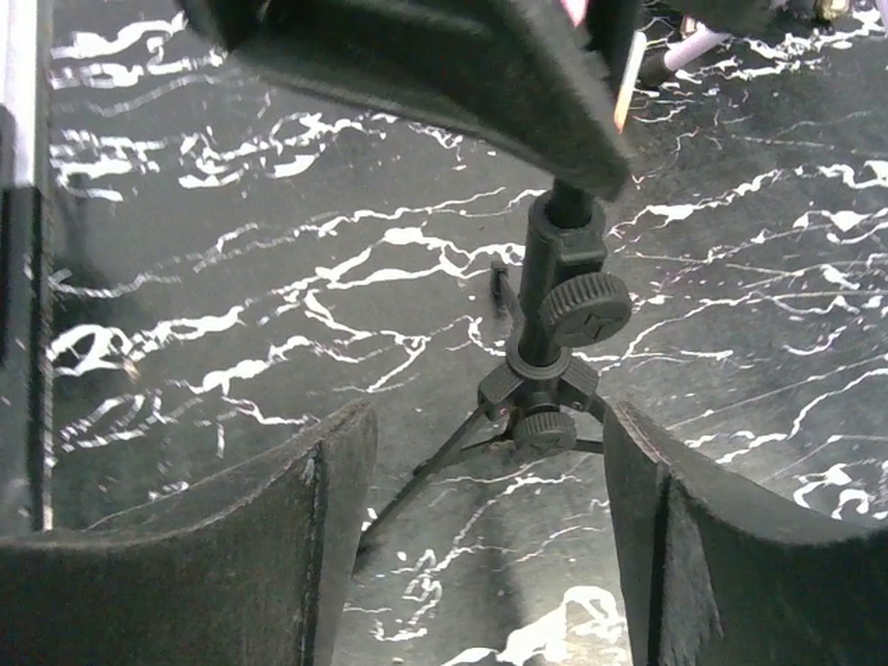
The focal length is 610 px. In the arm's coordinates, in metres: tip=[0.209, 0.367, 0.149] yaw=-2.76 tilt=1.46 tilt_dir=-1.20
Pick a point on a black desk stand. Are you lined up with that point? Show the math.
Black desk stand: at (568, 307)
Spot straight below the gripper: (481, 552)
Offset right in the picture ≈ 0.018 m
Offset up in the picture ≈ 0.014 m
Picture right, in the arm's axes = (cos(yaw), sin(yaw)) = (cos(-2.76), sin(-2.76)) = (-0.928, -0.372)
Picture up, in the arm's axes = (-sin(yaw), cos(yaw)) = (0.372, -0.928)
Move = offset right × picture right + offset up × picture up = 0.018 × (-0.928, -0.372) + 0.014 × (0.372, -0.928) = (-0.011, -0.020) m
Target = tip + move = (0.209, 0.367) + (-0.011, -0.020) = (0.198, 0.347) m
Distance to move = √((-0.011)² + (-0.020)²) = 0.023 m
Lined up (within 0.02 m)? 0.023 ≥ 0.02, so no
